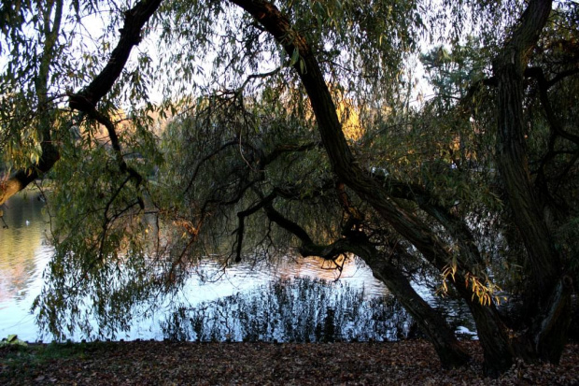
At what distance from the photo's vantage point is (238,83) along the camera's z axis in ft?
18.0

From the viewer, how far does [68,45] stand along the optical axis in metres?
3.76

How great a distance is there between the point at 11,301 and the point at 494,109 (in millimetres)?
8174

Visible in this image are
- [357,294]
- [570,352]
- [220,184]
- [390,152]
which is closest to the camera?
[390,152]

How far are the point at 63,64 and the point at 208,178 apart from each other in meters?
2.56

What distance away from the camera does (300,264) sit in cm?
998

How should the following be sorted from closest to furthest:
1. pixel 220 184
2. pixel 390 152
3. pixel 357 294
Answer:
pixel 390 152 < pixel 220 184 < pixel 357 294

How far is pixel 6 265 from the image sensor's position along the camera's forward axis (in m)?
10.4

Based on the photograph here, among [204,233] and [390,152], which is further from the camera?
[204,233]

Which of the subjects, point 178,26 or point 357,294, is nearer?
point 178,26

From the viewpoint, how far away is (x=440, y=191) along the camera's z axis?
408 centimetres

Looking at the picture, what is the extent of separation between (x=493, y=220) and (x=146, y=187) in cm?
371

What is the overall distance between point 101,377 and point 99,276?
49.6 inches

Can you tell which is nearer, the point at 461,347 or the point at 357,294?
the point at 461,347

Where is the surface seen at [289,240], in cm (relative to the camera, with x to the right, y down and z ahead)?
(-1, 65, 669)

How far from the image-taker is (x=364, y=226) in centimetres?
505

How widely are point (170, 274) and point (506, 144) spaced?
3861mm

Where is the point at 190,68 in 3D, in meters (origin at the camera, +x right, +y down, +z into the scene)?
(-1.07, -1.34, 5.32)

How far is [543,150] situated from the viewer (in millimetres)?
5520

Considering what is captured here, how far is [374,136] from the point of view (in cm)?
467

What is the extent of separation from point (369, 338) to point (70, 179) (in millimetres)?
4679

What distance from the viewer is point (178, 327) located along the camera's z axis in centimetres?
762

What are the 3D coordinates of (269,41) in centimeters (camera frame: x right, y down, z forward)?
(-21, -158, 515)
